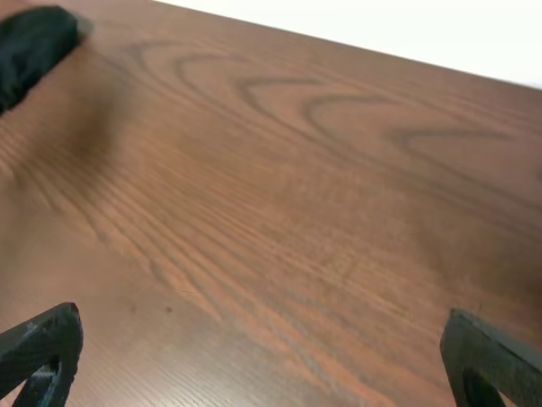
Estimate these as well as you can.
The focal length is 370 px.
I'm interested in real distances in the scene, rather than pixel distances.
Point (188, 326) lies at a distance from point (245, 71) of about 31 centimetres.
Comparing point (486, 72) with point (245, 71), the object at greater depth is point (245, 71).
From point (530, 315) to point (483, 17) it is 26 centimetres.
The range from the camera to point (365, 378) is 29 centimetres.
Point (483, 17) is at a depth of 34 centimetres.
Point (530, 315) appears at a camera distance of 29 centimetres.
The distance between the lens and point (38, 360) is 8 centimetres.
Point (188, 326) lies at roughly 34 centimetres from the camera.
